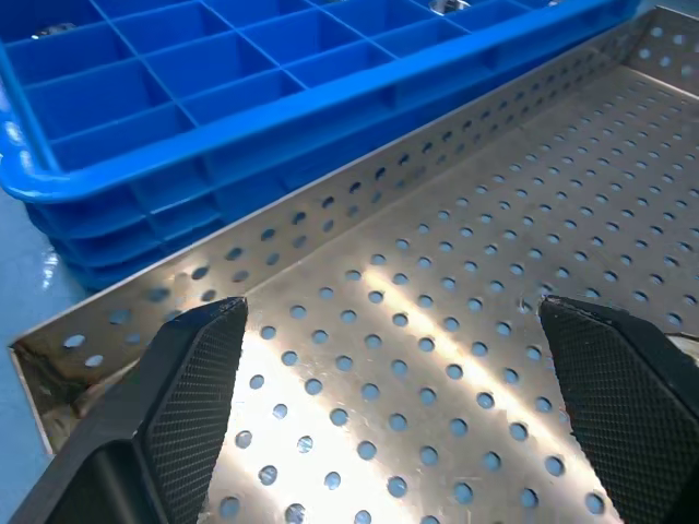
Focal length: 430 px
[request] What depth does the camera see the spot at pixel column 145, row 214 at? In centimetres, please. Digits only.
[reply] 16.6
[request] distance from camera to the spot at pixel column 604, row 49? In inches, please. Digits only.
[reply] 11.6
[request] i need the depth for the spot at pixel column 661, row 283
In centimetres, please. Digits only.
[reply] 21.4
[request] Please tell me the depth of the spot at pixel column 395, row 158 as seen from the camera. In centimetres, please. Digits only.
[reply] 20.9
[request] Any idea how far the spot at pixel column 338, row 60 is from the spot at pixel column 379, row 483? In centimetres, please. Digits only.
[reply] 22.8
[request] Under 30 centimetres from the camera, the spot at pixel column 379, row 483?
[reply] Yep.
